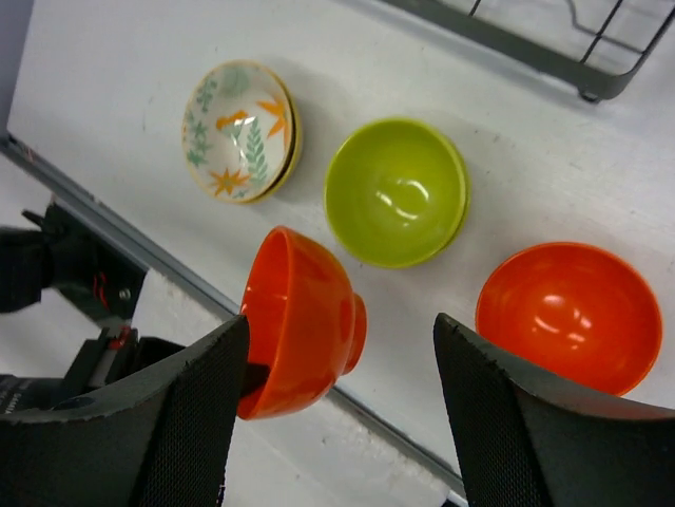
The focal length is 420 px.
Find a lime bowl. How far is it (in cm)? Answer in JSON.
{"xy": [396, 190], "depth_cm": 34.2}
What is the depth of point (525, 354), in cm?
30.2
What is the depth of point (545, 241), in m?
0.322
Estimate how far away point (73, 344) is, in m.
0.578
